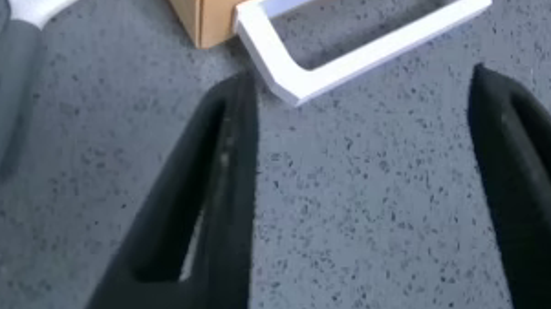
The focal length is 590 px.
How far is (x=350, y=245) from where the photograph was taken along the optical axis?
1.088ft

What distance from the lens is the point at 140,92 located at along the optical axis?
334 millimetres

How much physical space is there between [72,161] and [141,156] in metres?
0.036

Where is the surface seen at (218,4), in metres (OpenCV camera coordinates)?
(-0.027, -0.073, 0.287)

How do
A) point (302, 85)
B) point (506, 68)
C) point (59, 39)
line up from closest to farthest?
1. point (302, 85)
2. point (59, 39)
3. point (506, 68)

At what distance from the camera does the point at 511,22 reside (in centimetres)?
37.9

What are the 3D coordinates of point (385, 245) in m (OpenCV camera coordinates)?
(0.062, 0.051, 0.335)

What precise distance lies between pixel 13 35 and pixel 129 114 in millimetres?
72

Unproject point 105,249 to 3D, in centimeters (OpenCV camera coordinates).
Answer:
(-8.7, 4.8, 31.4)

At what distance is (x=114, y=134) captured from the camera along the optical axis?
1.073 feet

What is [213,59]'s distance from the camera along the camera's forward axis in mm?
345

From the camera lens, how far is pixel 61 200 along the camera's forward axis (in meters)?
0.316

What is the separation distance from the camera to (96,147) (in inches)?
12.77

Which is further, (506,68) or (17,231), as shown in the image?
(506,68)

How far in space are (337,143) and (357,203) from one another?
3.7cm

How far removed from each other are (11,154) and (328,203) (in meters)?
0.170

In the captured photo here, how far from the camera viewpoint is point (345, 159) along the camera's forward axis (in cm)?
34.2

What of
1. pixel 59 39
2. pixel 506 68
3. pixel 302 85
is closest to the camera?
pixel 302 85

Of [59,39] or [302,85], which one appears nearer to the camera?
[302,85]

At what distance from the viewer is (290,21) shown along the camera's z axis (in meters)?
0.357

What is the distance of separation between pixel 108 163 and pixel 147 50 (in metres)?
0.069
